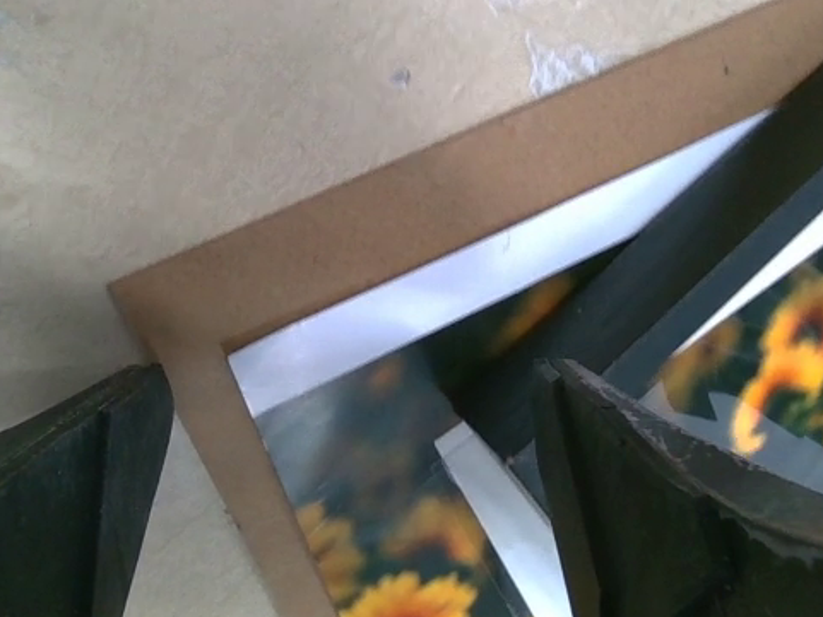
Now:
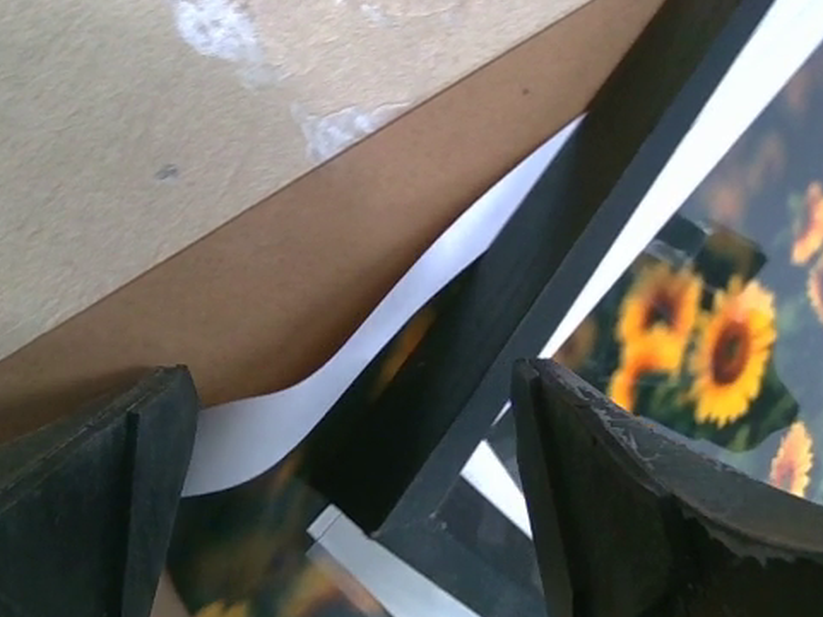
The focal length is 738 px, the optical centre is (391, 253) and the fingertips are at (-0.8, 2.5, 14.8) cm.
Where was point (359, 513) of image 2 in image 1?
[491, 437]
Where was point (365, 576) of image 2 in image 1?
[481, 508]
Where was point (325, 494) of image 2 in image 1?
[456, 411]
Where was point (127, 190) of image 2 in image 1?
[363, 87]
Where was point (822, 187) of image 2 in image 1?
out of view
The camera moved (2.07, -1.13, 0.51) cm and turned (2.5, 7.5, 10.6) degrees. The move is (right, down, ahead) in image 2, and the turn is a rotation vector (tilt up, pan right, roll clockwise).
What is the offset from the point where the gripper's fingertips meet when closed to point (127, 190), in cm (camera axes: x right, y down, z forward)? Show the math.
In image 1: (363, 87)
Lens distortion: small
Without the rotation = (363, 87) rotated by (-2.5, -7.5, -10.6) degrees = (239, 135)
Parallax in x = 239 - 127 = 112 px
Pixels from centre = 239 - 391 = -152 px
Depth = (focal length * move right - pixels from centre * move ahead) / parallax = (738 * 2.07 - (-152) * 0.51) / 112 = (1527.66 - (-77.52)) / 112 = 1605.18 / 112 = 14.3 cm
Right of the camera = (x - centre x) * depth / focal length = (127 - 391) * 14.3 / 738 = -5.1 cm
Down from the camera = (y - centre y) * depth / focal length = (190 - 253) * 14.3 / 738 = -1.2 cm
From the fingertips = (right, down, depth) - fingertips = (-5.1, -1.2, 14.3) - (-0.8, 2.5, 14.8) = (-4.3, -3.7, -0.5) cm
Between the fingers? no
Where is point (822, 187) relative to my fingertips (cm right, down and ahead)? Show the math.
In image 1: out of view, so can't triangulate
Depth by eye ≈ 28.4 cm
Right of the camera ≈ 16.8 cm
Down from the camera ≈ -2.6 cm
From the fingertips = (right, down, depth) - fingertips = (16.8, -2.6, 28.4) - (-0.8, 2.5, 14.8) = (17.6, -5.1, 13.6) cm
Between the fingers? no
